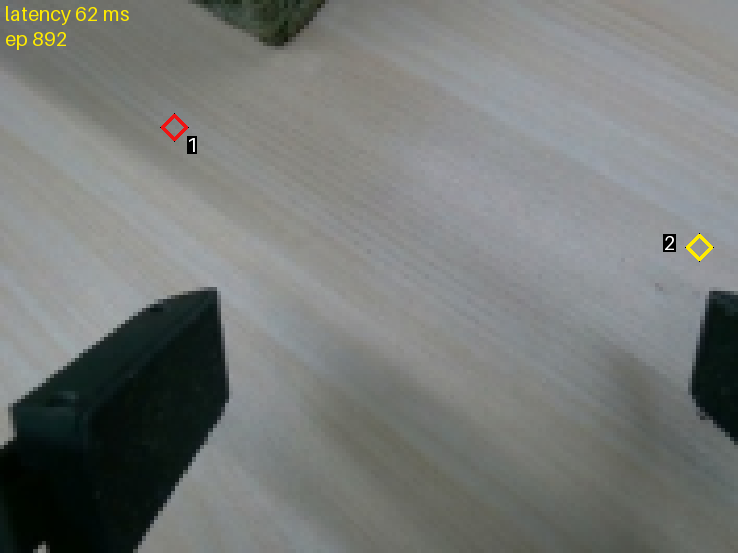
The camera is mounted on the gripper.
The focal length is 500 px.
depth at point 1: 16.2 centimeters
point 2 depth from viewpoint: 11.9 centimeters
